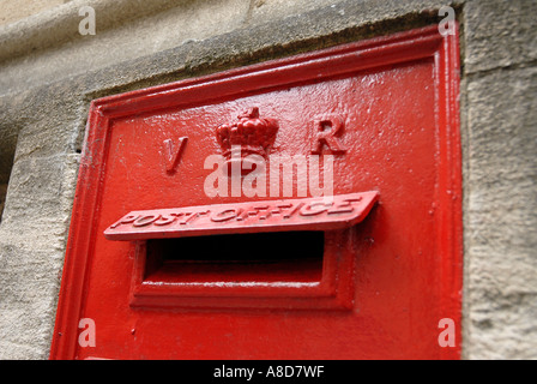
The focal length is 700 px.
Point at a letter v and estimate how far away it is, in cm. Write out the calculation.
Pixel: (174, 155)
Opposite edges: (167, 169), (180, 137)
Size in pixels = √((180 - 167)² + (169 - 137)²) = 35 px
True size ≈ 3.3 cm
Depth = focal length · true size / size in pixels = 700 · 3.3 / 35 = 66.0 cm
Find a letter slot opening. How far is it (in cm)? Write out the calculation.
Pixel: (237, 257)
Opposite edges: (146, 262), (321, 255)
Size in pixels = √((321 - 146)² + (262 - 255)²) = 175 px
True size ≈ 16.1 cm
Depth = focal length · true size / size in pixels = 700 · 16.1 / 175 = 64.4 cm
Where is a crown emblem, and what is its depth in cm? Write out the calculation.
Pixel: (248, 135)
Opposite edges: (217, 139), (278, 127)
Size in pixels = √((278 - 217)² + (139 - 127)²) = 62 px
True size ≈ 5.6 cm
Depth = focal length · true size / size in pixels = 700 · 5.6 / 62 = 63.2 cm
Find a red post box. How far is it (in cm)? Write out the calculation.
Pixel: (273, 214)
Opposite edges: (65, 279), (457, 156)
Size in pixels = √((457 - 65)² + (279 - 156)²) = 411 px
True size ≈ 35.6 cm
Depth = focal length · true size / size in pixels = 700 · 35.6 / 411 = 60.6 cm
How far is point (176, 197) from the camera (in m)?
0.653
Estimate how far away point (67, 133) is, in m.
0.728
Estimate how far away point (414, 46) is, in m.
0.585
